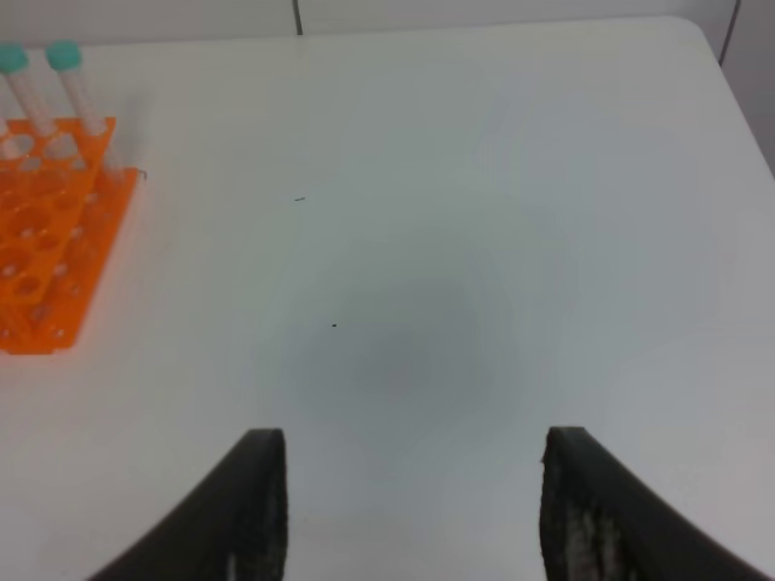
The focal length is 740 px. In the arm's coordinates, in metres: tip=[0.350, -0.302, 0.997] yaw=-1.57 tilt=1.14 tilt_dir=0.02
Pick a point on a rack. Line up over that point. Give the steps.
Rack: pixel (49, 268)
Spot straight below the gripper: below the image
Gap right in the image ≈ -0.199 m
Gap up in the image ≈ 0.251 m
Image right, in the arm's axes = (cos(yaw), sin(yaw)) = (cos(-1.57), sin(-1.57)) = (0.001, -1.000)
Image up, in the arm's axes = (-sin(yaw), cos(yaw)) = (1.000, 0.001)
Move = gap right × image right + gap up × image up = -0.199 × (0.001, -1.000) + 0.251 × (1.000, 0.001) = (0.251, 0.199) m
New position = tip + move = (0.350, -0.302) + (0.251, 0.199) = (0.601, -0.103) m
Length of the move = √(0.251² + 0.199²) = 0.320 m
Already lined up (within 0.02 m)? 0.320 ≥ 0.02, so no
